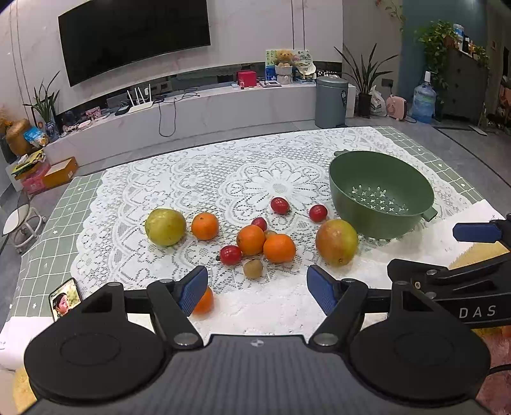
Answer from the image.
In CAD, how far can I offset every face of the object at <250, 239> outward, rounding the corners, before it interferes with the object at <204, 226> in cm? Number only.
4.8
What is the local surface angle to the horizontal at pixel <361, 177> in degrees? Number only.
79
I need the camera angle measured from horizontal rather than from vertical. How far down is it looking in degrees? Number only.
40
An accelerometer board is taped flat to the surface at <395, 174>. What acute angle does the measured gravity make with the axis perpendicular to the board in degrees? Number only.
74
